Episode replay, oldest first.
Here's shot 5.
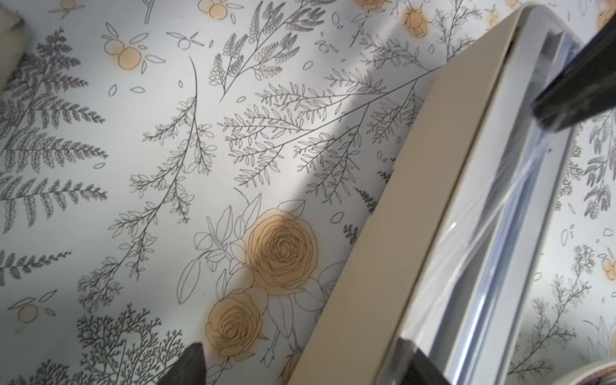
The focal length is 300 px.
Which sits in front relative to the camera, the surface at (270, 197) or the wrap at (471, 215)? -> It's the wrap at (471, 215).
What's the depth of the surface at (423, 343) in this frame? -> Estimated at 10.4 centimeters.
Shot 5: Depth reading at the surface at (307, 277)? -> It's about 16.2 centimeters away.
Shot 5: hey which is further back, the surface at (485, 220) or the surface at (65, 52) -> The surface at (65, 52) sits farther back.
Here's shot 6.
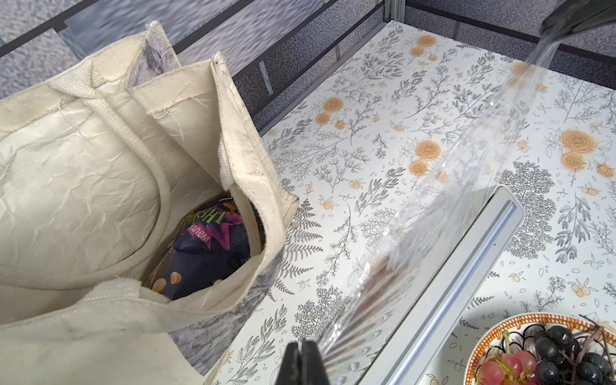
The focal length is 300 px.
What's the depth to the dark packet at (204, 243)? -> Somewhere near 35.5 centimeters.
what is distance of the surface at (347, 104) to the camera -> 60.1 centimeters.
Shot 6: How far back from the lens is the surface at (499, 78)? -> Roughly 57.8 centimeters from the viewpoint.
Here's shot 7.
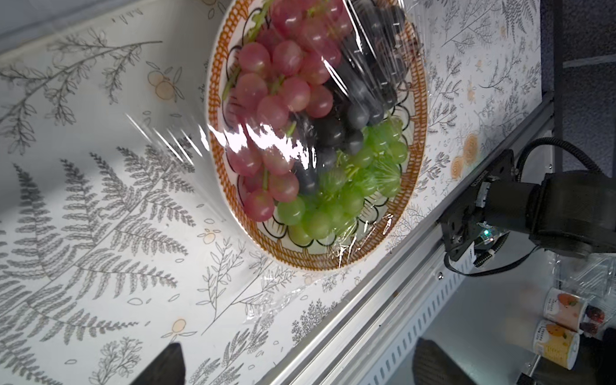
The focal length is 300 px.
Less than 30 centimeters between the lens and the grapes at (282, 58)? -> yep
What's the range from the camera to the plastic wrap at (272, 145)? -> Around 17.2 centimeters.
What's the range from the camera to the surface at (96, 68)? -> I'd estimate 15.0 centimeters.
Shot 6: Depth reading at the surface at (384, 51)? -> I'd say 66.8 centimeters.
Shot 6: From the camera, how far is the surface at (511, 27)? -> The camera is 62.4 centimeters from the surface at (511, 27).
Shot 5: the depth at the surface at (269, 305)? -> The depth is 15.5 centimeters.
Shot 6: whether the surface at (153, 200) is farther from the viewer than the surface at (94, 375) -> yep
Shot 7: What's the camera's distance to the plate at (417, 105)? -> Maybe 27.1 centimeters.
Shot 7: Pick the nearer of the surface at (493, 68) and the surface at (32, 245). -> The closer one is the surface at (32, 245).
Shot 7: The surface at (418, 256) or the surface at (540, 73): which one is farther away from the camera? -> The surface at (540, 73) sits farther back.
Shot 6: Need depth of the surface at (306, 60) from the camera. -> It's 63.3 centimeters away.
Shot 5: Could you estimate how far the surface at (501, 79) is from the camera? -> The depth is 12.6 centimeters.
